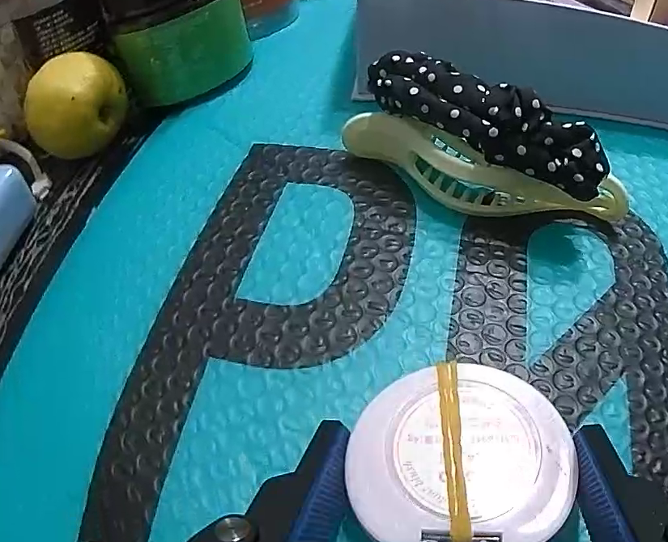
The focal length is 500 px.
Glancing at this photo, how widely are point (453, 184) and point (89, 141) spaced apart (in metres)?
0.176

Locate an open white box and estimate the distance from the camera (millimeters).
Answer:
(540,32), 189 millimeters

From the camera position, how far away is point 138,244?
18.6 centimetres

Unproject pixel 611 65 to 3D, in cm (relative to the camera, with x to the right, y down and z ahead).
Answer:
(12.4, -10.1, 19.3)

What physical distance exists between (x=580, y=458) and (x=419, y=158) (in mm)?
119

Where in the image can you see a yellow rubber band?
(453, 461)

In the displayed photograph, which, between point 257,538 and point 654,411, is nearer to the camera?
point 257,538

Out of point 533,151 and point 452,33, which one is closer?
point 533,151

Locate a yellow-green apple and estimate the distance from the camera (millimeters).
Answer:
[74,105], 205 millimeters

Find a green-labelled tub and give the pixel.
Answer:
[176,16]

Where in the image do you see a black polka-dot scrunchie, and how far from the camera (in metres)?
(491, 121), 0.153 metres

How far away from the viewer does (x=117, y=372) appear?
0.150 meters

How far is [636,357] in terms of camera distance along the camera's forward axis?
134 mm

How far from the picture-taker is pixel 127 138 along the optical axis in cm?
23.9

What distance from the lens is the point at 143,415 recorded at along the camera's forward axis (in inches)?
5.46

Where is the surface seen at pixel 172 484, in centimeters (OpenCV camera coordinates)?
(-4.8, 5.7, 12.4)

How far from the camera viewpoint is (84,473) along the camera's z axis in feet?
0.423

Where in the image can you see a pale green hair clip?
(459, 170)

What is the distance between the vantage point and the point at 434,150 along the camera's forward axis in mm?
171

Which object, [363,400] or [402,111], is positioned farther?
[402,111]

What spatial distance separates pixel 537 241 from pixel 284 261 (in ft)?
0.296

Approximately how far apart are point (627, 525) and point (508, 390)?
5.1 cm

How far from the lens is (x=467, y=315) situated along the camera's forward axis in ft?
0.496
